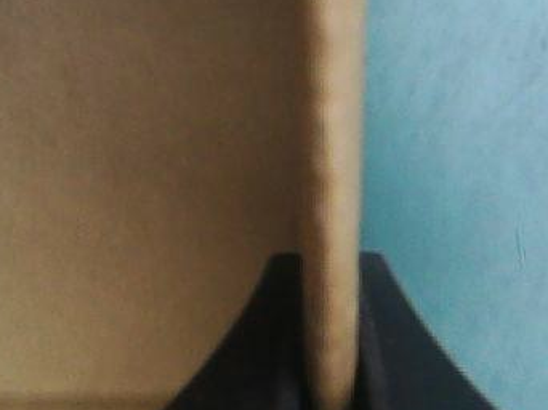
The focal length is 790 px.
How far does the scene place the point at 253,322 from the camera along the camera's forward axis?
0.099m

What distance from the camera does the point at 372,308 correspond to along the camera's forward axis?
0.103m

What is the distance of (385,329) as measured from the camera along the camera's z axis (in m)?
0.097

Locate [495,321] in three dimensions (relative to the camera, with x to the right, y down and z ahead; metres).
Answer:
(0.060, 0.031, 0.217)

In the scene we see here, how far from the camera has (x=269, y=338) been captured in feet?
0.313

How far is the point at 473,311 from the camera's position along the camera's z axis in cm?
21.6

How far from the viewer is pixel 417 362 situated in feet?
0.297

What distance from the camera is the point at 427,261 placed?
0.213 m

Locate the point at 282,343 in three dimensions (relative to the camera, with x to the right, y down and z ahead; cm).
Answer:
(0.1, 1.6, 9.4)

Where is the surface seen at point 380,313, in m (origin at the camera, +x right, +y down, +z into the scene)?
(0.013, 0.013, 0.101)

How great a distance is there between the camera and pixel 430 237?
210 mm

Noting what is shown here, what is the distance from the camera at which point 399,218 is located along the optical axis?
0.209m
